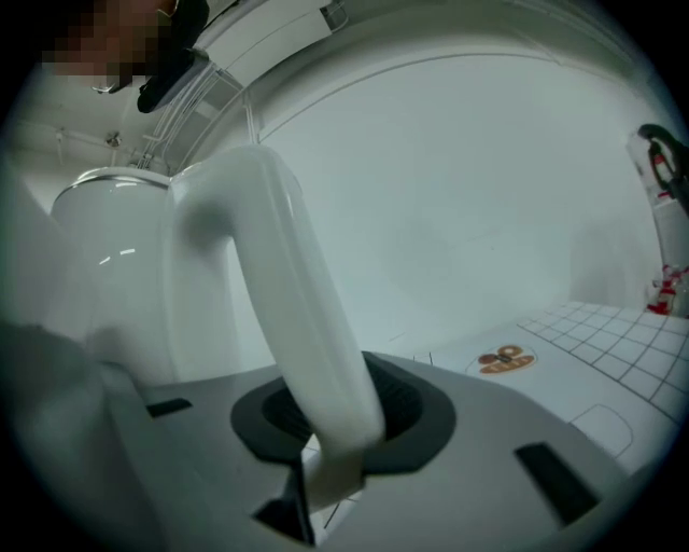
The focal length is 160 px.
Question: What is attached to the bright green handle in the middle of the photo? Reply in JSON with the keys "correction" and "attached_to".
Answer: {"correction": "The handle is white, not bright green", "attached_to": "a rounded white container"}

Question: Taking depth into account, what's the distance between point 473,238 and point 464,160 (mm)? A rough figure will do. Format: JSON
Answer: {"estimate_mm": 296}

Question: What is the depth value of point 455,321 (mm)? A rough figure will do. Format: JSON
Answer: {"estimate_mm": 444}

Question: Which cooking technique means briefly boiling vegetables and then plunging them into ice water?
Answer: Blanching

Question: How much distance lies between the curved white handle near 281,290 and point 255,331, point to point (mm)? A rough figure will do. Format: JSON
Answer: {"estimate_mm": 865}

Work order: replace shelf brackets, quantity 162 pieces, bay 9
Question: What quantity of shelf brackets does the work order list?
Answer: 162 pieces

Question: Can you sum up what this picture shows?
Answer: A fisheye view shows a grey and black gripper around the handle of a white container, with a plain white wall and a grid-lined surface behind.

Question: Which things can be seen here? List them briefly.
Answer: White container with handle, grey and black gripper, white wall, grid-lined surface, brown sticker or picture

Question: what depth is point 464,160 at
Give it in mm. A rough figure will do. Format: JSON
Answer: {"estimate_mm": 430}

